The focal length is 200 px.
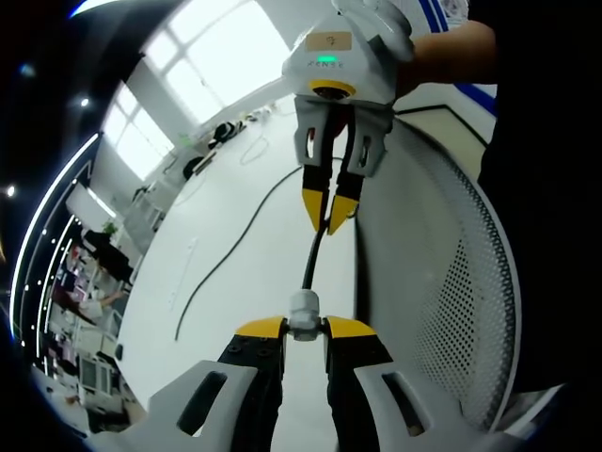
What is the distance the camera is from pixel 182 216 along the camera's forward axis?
0.917 m

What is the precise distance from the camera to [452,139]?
1331 millimetres

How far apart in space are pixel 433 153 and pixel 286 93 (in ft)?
7.597

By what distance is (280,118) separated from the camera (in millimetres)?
1125

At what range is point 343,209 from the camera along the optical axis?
17.3 centimetres

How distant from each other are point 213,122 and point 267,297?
269.3 centimetres

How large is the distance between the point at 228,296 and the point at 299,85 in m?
0.466

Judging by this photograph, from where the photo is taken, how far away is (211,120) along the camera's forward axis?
87.35 inches

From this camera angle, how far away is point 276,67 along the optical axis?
5.533 feet

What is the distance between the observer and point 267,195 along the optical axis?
2.027 feet

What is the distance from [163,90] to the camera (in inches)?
70.74

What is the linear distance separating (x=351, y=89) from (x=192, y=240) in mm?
775

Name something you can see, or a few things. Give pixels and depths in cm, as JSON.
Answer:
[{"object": "gland", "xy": [305, 314], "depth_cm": 11.3}]

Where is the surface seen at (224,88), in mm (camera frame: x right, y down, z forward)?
(-999, -1744, 1897)

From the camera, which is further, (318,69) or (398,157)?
(398,157)

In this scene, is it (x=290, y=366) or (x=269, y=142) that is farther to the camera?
(x=269, y=142)

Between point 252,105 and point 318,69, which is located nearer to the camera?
point 318,69

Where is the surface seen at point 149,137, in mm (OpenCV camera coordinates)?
(-2729, -1592, 2437)
